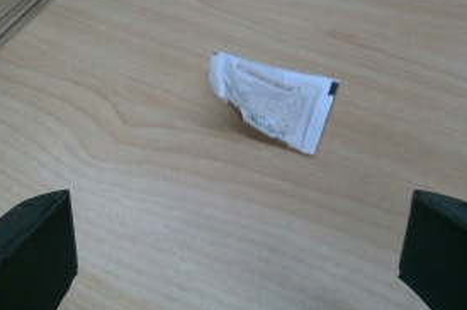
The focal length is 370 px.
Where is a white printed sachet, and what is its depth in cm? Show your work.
Position in the image: (282, 99)
Opposite edges: (210, 85), (326, 118)
Span in pixels = sqrt((326 - 210)^2 + (118 - 85)^2) = 121 px
True span ≈ 5.9 cm
Depth = focal length * true span / span in pixels = 370 * 5.9 / 121 = 18.0 cm
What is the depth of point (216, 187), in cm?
16.9
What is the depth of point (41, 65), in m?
0.225
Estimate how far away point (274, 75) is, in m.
0.194
